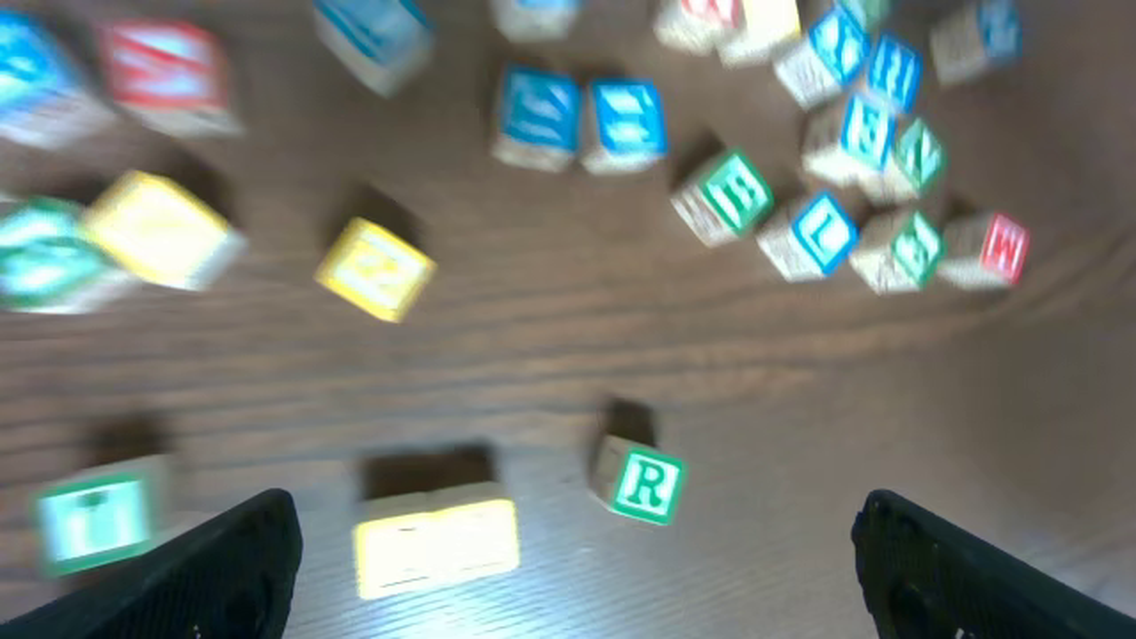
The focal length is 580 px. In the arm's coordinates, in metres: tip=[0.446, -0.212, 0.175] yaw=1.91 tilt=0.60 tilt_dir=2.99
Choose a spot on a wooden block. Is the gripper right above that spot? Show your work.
Wooden block: pixel (377, 272)
Where the gripper would land: (450, 417)
Gap right in the picture ≈ -0.034 m
Gap up in the picture ≈ 0.060 m
Picture right, in the arm's axes = (cos(yaw), sin(yaw)) = (cos(1.91), sin(1.91)) = (-0.333, 0.943)
Picture up, in the arm's axes = (-sin(yaw), cos(yaw)) = (-0.943, -0.333)
Move = gap right * picture right + gap up * picture up = -0.034 * (-0.333, 0.943) + 0.060 * (-0.943, -0.333) = (-0.045, -0.052) m
New position = tip + move = (0.446, -0.212) + (-0.045, -0.052) = (0.401, -0.264) m
Distance to move = sqrt((-0.045)^2 + (-0.052)^2) = 0.069 m
Lined up (within 0.02 m)? 0.069 >= 0.02, so no
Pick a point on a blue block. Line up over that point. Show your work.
Blue block: pixel (542, 94)
Where the gripper would land: (450, 417)
Gap right in the picture ≈ 0.030 m
Gap up in the picture ≈ 0.140 m
Picture right, in the arm's axes = (cos(yaw), sin(yaw)) = (cos(1.91), sin(1.91)) = (-0.333, 0.943)
Picture up, in the arm's axes = (-sin(yaw), cos(yaw)) = (-0.943, -0.333)
Move = gap right * picture right + gap up * picture up = 0.030 * (-0.333, 0.943) + 0.140 * (-0.943, -0.333) = (-0.142, -0.018) m
New position = tip + move = (0.446, -0.212) + (-0.142, -0.018) = (0.304, -0.230) m
Distance to move = sqrt((-0.142)^2 + (-0.018)^2) = 0.143 m
Lined up before moving (within 0.02 m)? 0.143 >= 0.02, so no
